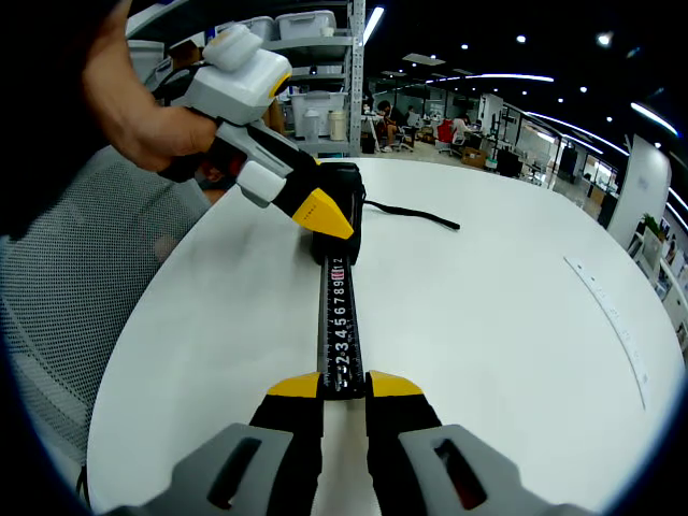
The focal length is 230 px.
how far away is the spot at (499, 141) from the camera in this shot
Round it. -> approximately 361 centimeters
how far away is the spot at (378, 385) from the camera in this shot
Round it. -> approximately 9 centimeters
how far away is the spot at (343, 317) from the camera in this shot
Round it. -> approximately 15 centimeters
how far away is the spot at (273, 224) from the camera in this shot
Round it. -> approximately 28 centimeters
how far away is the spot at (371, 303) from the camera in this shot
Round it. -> approximately 18 centimeters
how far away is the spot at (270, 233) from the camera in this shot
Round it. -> approximately 26 centimeters
